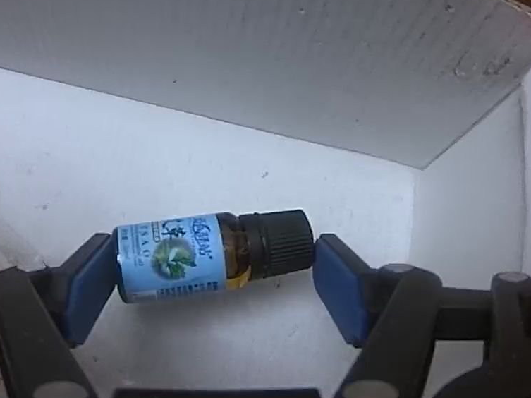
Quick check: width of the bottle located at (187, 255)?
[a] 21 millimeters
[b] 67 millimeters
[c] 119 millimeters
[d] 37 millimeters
a
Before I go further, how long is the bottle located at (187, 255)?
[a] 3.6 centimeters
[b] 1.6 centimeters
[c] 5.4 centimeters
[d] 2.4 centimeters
c
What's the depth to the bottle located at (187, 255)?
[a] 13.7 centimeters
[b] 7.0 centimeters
a
